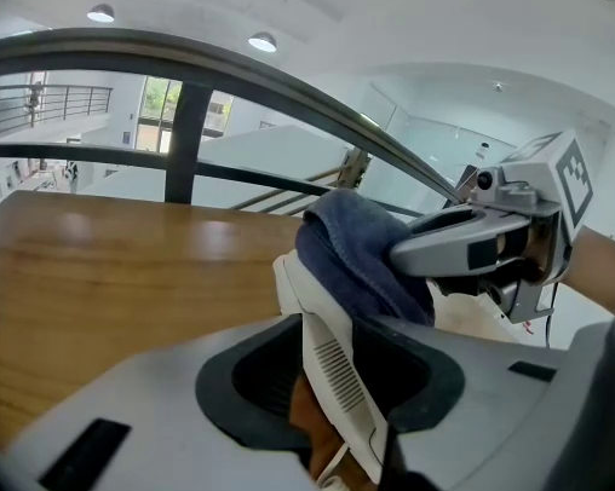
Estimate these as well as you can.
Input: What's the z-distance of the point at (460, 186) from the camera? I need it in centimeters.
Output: 114.0cm
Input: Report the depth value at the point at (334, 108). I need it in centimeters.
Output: 36.2cm
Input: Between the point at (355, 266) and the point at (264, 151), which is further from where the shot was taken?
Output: the point at (264, 151)
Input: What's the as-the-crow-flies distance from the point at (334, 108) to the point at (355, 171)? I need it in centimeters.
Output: 236.1cm
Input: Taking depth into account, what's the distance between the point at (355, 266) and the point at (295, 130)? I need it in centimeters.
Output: 223.9cm
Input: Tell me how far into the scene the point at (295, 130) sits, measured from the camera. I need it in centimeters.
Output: 188.8cm
